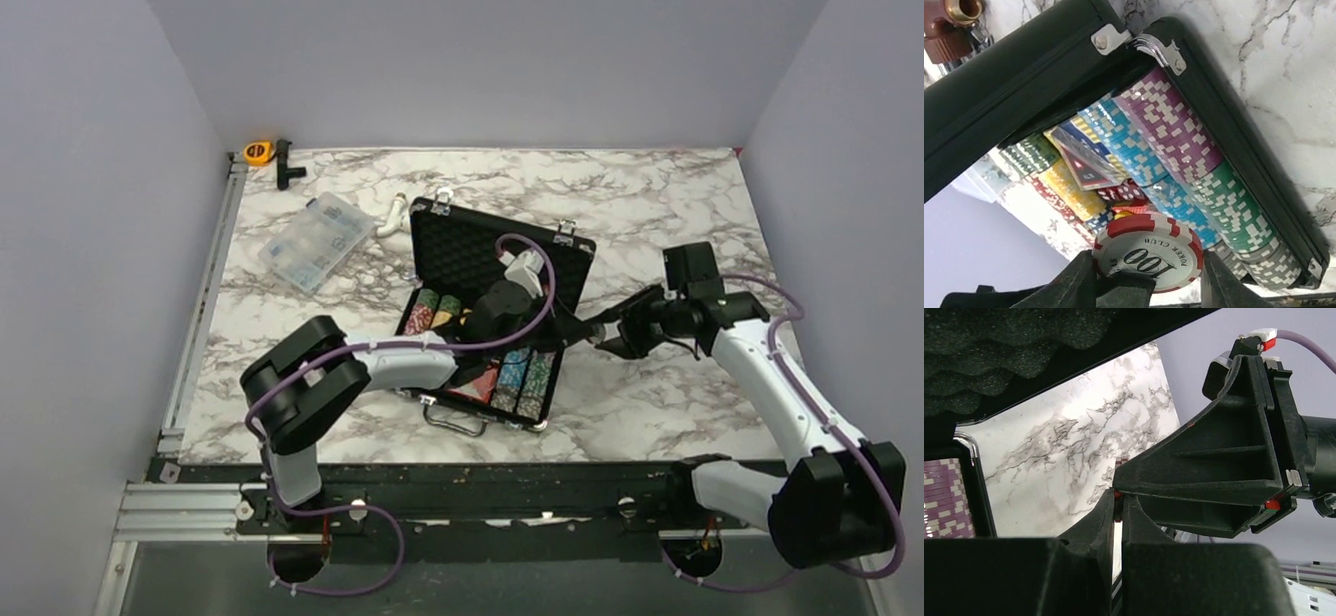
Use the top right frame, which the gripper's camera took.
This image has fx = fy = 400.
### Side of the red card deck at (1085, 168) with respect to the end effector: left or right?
left

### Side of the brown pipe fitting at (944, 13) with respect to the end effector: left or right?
left

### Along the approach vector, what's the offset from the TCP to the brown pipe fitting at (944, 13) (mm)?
224 mm

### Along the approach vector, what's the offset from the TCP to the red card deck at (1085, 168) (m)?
0.160 m

